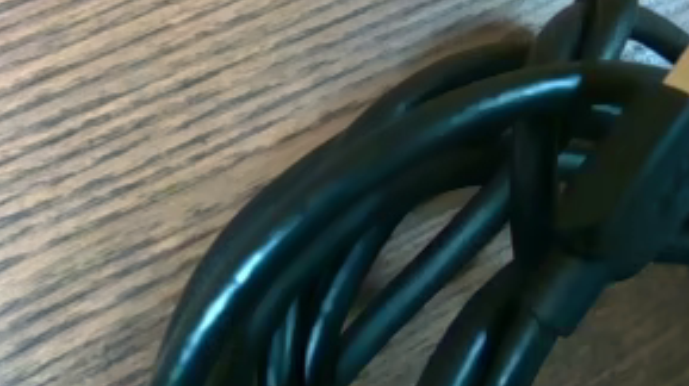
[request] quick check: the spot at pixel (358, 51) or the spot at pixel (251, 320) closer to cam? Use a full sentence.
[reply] Of the spot at pixel (358, 51) and the spot at pixel (251, 320), nearest the camera position is the spot at pixel (251, 320).
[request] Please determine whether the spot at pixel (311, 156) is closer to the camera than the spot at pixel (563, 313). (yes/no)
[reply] No
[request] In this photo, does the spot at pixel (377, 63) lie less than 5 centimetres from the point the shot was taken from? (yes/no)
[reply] No
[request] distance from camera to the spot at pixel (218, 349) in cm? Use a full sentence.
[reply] The spot at pixel (218, 349) lies at roughly 9.7 centimetres from the camera.
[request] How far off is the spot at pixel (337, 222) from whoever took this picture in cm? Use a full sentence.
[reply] The range from the camera to the spot at pixel (337, 222) is 10.0 centimetres.
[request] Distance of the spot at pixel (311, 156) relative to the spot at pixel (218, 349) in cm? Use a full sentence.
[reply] The segment joining the spot at pixel (218, 349) and the spot at pixel (311, 156) has a length of 3.1 centimetres.
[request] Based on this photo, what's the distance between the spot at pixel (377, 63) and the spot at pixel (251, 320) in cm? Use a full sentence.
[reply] The vector from the spot at pixel (377, 63) to the spot at pixel (251, 320) has a length of 4.8 centimetres.
